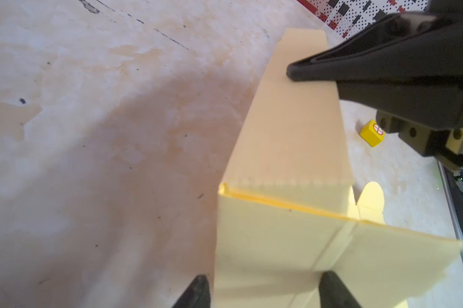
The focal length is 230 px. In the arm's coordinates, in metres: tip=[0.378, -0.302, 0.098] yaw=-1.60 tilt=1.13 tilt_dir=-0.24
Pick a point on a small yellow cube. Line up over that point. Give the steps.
Small yellow cube: pixel (371, 133)
Going straight down, the gripper lands at: (261, 290)
Error right in the picture ≈ 0.214 m
Error up in the picture ≈ 0.216 m
Picture right, in the arm's axes = (cos(yaw), sin(yaw)) = (cos(-1.60), sin(-1.60)) = (-0.029, -1.000)
Picture up, in the arm's axes = (-sin(yaw), cos(yaw)) = (1.000, -0.029)
Move = error right × picture right + error up × picture up = 0.214 × (-0.029, -1.000) + 0.216 × (1.000, -0.029) = (0.210, -0.220) m
Target = tip + move = (0.378, -0.302) + (0.210, -0.220) = (0.588, -0.522) m
Length of the move = √(0.210² + (-0.220)²) = 0.304 m
Lined up already (within 0.02 m)? 0.304 ≥ 0.02, so no
